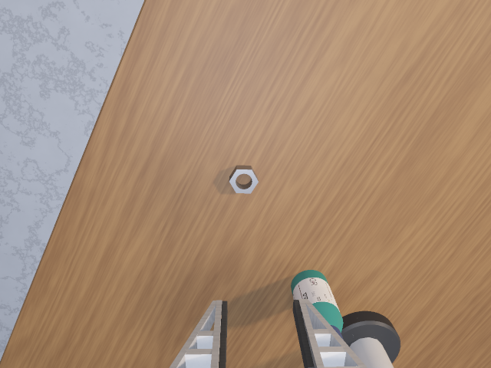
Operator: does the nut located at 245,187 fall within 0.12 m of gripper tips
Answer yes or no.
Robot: No
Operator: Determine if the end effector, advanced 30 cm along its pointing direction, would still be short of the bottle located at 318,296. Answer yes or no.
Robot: No
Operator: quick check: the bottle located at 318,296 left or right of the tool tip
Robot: right
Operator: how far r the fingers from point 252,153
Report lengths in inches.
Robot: 8.7
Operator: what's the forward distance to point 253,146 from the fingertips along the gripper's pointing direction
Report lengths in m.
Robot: 0.221
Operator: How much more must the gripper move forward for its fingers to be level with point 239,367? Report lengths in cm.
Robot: 21.4
